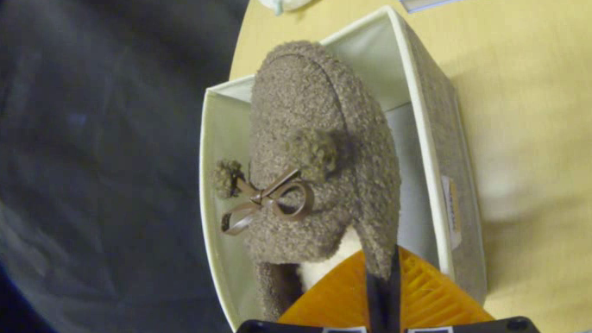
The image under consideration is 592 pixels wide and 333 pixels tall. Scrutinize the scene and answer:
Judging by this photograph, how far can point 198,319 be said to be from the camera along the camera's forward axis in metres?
0.599

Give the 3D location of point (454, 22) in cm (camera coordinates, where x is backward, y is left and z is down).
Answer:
(-26.2, -17.9, -20.4)

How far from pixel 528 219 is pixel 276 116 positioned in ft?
0.852

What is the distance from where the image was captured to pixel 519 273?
20.5 cm

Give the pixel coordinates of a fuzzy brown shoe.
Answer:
(320, 161)

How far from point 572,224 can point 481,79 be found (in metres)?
0.208

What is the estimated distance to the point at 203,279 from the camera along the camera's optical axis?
2.090ft

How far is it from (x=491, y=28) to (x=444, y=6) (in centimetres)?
7.6

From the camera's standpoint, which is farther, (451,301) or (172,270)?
(172,270)

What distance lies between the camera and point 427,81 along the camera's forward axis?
14.1 centimetres

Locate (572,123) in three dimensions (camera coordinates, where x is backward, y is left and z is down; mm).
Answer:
(-173, -262, -45)

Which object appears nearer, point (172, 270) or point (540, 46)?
point (540, 46)

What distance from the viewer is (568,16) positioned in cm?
15.9

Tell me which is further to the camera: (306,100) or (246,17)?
(246,17)

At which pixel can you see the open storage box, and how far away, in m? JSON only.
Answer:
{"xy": [432, 119], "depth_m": 0.125}

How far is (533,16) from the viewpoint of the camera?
19.1cm

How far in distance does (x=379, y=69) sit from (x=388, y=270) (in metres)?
0.167

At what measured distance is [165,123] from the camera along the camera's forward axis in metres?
0.589

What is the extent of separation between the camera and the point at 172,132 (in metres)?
0.604
